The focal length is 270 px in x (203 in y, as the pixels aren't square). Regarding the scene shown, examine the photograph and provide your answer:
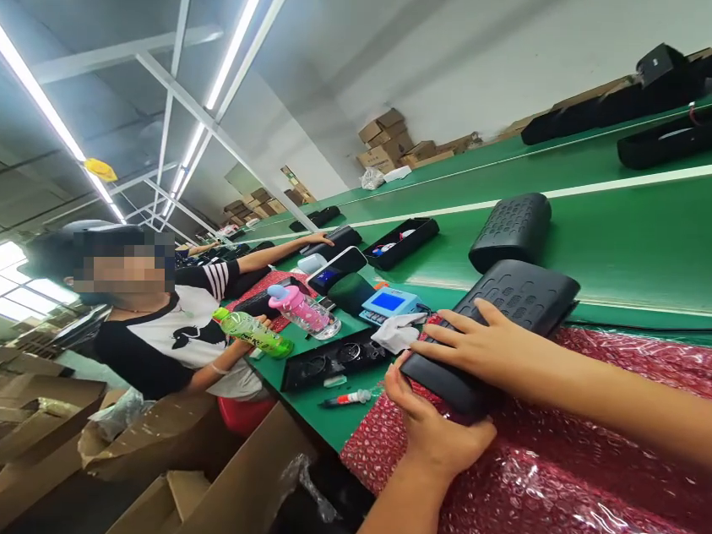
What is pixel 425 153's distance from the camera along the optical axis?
12.013 feet

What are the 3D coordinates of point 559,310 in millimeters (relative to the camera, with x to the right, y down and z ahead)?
(221, 64, 298)

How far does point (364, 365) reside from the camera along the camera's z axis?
45.7 centimetres

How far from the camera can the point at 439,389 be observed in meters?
0.260

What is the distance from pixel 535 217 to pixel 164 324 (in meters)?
0.920

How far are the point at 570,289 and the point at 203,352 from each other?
840 millimetres

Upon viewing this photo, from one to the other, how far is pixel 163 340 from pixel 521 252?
852 mm

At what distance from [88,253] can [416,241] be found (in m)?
0.781

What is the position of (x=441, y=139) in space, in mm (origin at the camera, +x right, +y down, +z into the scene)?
(1244, -2481, 4134)

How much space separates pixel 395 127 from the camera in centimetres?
350.8

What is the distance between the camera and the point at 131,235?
64.9cm

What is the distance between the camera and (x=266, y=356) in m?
0.646

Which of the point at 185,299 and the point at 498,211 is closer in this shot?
the point at 498,211

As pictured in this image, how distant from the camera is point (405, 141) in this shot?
373.7cm

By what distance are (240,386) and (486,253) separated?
34.68 inches

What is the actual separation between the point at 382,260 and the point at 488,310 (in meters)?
0.472

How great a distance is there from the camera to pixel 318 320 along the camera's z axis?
1.810 ft

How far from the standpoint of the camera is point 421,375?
0.270 metres

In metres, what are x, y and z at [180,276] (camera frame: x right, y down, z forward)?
(-0.632, 0.046, 0.928)
